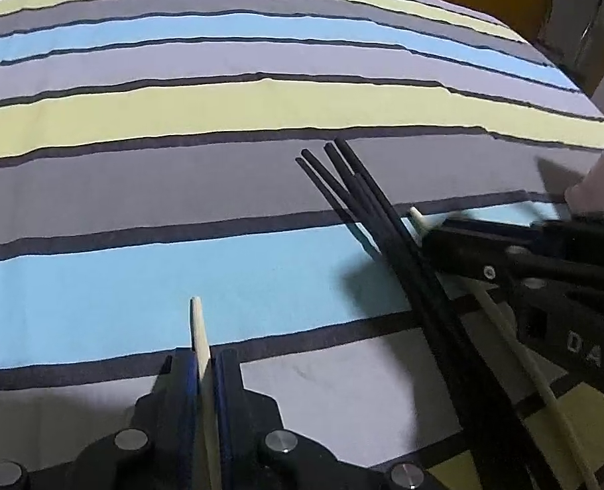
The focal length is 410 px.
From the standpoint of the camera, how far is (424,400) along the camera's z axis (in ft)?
0.446

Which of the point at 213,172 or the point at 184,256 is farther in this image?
the point at 213,172

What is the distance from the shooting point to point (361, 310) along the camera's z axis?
150 millimetres

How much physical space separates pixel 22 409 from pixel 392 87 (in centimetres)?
26.4

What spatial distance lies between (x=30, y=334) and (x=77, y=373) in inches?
0.89

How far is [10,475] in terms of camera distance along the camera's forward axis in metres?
0.052

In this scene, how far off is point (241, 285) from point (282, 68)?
0.507 ft

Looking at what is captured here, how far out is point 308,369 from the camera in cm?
13.2

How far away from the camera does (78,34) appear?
0.731 feet

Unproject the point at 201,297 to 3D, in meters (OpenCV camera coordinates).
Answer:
(-0.034, 0.018, 0.137)

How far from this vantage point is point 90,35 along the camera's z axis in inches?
8.81

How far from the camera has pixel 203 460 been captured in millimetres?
105

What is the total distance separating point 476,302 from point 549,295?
6.6 cm

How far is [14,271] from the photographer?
121mm

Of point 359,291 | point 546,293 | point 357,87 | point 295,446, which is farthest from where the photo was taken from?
point 357,87

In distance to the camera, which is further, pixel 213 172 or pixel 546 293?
pixel 213 172

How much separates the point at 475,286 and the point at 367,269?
0.173 feet

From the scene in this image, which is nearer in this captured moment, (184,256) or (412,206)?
(184,256)

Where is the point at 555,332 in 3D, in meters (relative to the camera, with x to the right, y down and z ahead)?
(0.074, 0.023, 0.099)

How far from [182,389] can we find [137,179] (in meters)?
0.100

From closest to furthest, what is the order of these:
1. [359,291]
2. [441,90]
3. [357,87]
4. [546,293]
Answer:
[546,293] < [359,291] < [357,87] < [441,90]

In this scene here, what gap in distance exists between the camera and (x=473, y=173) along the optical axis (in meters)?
0.220

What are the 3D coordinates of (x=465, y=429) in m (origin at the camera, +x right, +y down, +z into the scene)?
(0.064, 0.066, 0.133)
